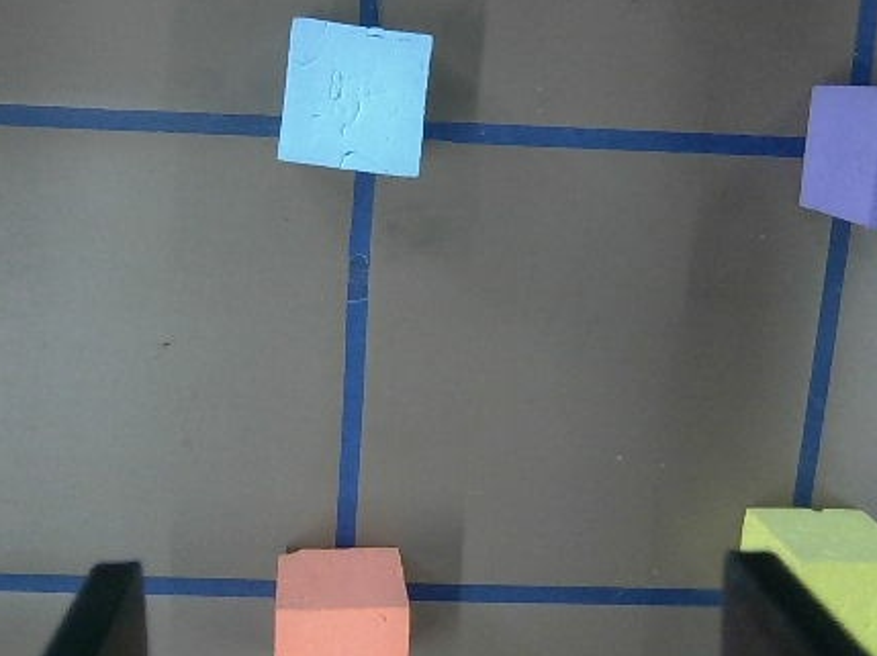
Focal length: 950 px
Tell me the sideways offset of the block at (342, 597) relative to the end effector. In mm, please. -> For the block at (342, 597): 20 mm left.
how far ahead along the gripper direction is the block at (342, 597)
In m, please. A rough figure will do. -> 0.27 m from the fingertips.
